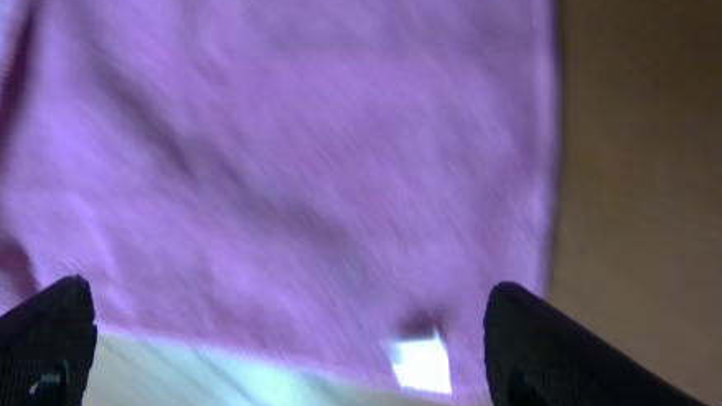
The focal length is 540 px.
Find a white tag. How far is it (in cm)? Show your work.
Position in the image: (419, 354)
Edges: (395, 372), (447, 361)
Size in pixels = √((447 − 395)² + (372 − 361)²) = 53 px
True size ≈ 2.1 cm
Distance = focal length × true size / size in pixels = 540 × 2.1 / 53 = 21.4 cm
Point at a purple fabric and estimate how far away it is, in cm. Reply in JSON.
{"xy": [259, 147], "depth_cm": 23.8}
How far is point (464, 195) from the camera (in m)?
0.210
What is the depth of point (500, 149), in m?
0.206
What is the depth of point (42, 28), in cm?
27.4
